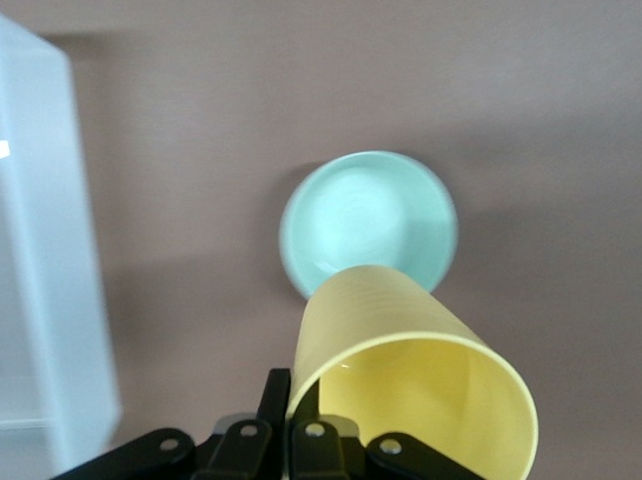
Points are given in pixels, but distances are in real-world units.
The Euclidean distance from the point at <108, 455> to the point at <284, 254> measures 26.4 cm.
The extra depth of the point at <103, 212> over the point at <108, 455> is 24.5 cm.
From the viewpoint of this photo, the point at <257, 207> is 35.6 cm away.
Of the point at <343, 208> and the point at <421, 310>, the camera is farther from the point at <343, 208>.
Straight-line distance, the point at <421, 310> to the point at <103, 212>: 28.9 cm.
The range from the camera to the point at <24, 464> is 33.7 cm.
